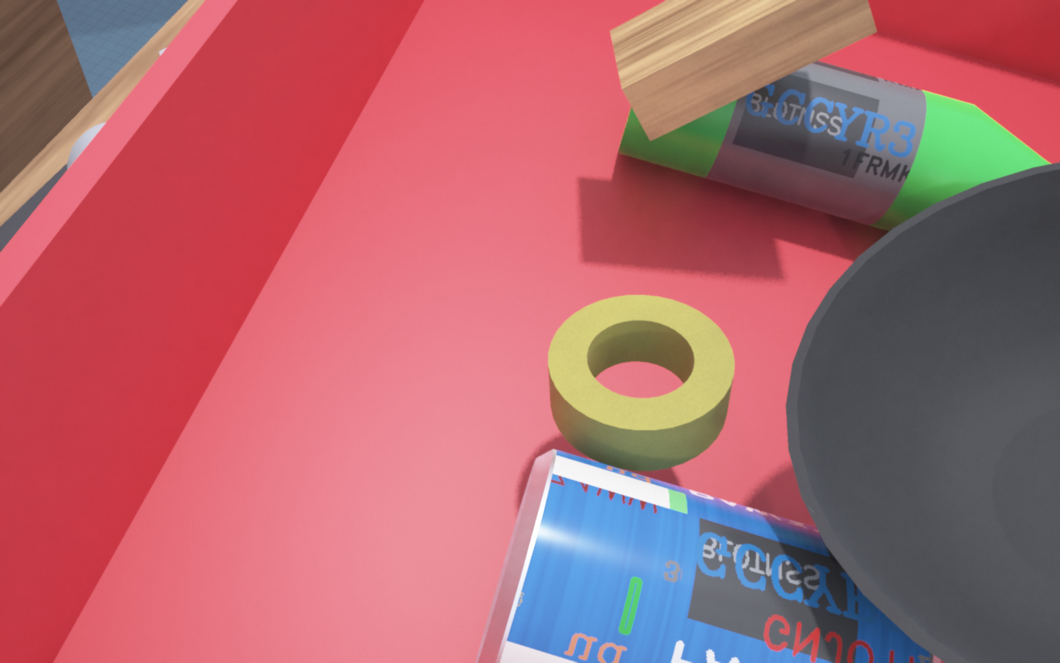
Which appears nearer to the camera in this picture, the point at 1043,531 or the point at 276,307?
the point at 1043,531

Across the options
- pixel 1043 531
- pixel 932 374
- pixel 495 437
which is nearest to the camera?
pixel 1043 531

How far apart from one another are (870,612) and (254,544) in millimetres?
184

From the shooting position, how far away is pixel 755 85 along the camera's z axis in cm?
30.5

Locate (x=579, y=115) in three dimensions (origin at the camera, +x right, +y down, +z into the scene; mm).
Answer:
(23, -102, 408)

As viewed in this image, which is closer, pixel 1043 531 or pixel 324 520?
pixel 1043 531

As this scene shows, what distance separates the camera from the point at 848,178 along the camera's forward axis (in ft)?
1.162

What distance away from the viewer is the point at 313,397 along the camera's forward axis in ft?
1.012

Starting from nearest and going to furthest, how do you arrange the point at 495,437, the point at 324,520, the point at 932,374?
the point at 932,374
the point at 324,520
the point at 495,437

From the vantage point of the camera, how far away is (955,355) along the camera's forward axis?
26.5cm

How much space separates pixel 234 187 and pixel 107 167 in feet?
0.245

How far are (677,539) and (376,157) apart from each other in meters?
0.229

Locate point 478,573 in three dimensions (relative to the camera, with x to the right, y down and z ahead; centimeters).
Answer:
(-1.7, 7.9, 28.1)

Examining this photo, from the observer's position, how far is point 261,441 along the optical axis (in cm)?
29.6

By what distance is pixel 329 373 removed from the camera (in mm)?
315

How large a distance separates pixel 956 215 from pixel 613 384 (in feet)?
0.431

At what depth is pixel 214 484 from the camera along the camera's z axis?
0.938 ft

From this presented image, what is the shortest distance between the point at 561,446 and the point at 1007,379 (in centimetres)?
14.5

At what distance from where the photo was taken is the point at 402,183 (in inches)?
14.56

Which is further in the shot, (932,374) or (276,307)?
(276,307)

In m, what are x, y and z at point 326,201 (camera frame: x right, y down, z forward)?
(-0.085, -0.054, 0.359)

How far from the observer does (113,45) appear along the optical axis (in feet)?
4.904

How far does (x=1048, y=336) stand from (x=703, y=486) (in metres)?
0.120
